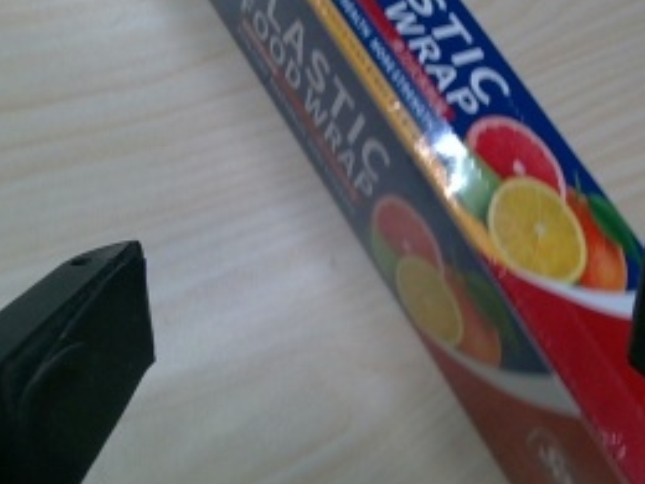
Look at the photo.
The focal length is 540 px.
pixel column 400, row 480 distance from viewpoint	164mm
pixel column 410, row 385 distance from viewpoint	175mm
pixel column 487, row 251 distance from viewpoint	141mm
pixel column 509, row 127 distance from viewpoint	154mm
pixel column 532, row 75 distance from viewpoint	239mm
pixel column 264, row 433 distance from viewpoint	159mm
